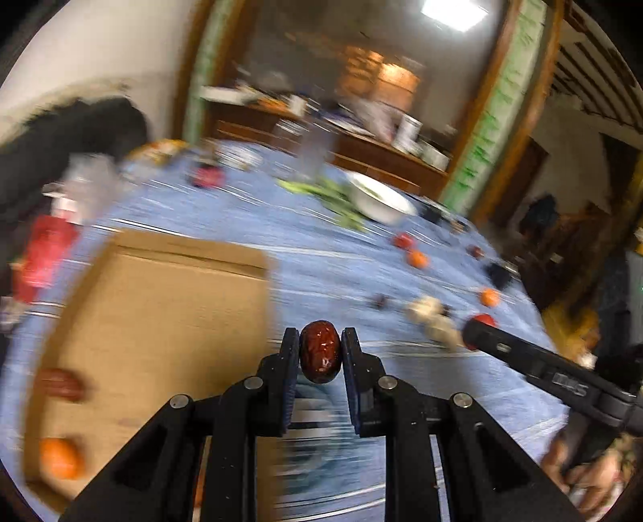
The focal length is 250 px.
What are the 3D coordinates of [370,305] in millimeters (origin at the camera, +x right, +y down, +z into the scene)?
(63, 44, 304)

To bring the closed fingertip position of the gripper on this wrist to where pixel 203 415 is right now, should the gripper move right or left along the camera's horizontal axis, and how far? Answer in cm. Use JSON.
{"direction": "left", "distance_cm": 3.8}

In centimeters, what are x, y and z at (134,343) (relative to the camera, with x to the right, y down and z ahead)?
(-16.6, 6.5, 16.8)

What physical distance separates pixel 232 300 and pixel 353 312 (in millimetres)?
139

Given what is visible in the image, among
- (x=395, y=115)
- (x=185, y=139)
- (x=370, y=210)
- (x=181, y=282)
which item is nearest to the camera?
(x=181, y=282)

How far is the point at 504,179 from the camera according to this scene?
2.775 ft

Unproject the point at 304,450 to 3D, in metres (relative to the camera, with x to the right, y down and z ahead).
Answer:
(-0.013, 0.142, 0.157)

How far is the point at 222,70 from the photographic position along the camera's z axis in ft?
2.79

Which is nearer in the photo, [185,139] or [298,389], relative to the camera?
[298,389]

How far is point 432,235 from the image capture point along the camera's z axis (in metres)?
0.54

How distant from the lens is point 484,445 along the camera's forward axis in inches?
1.80

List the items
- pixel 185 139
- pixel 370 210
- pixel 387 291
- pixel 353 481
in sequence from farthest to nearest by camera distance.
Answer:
pixel 185 139 > pixel 370 210 > pixel 387 291 > pixel 353 481

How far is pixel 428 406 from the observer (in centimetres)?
6.8

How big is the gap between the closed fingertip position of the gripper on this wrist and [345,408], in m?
0.11

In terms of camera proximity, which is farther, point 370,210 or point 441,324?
point 370,210

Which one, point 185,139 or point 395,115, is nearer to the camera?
point 395,115

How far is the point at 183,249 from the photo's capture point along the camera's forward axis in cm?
24.4

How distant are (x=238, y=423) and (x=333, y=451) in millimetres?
150

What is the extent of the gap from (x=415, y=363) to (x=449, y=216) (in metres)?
0.58

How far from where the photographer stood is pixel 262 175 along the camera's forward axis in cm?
49.3

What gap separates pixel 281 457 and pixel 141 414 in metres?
0.11

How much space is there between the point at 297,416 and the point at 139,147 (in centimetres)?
130.7

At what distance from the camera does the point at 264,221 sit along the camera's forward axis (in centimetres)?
35.4

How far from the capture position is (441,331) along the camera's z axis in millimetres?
278

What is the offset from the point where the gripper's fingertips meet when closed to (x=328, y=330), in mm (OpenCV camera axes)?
(4, -6, -14)

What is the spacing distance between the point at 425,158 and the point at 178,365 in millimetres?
1085

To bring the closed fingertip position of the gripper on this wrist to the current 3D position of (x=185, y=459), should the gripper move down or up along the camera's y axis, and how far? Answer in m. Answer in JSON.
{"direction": "down", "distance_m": 0.019}
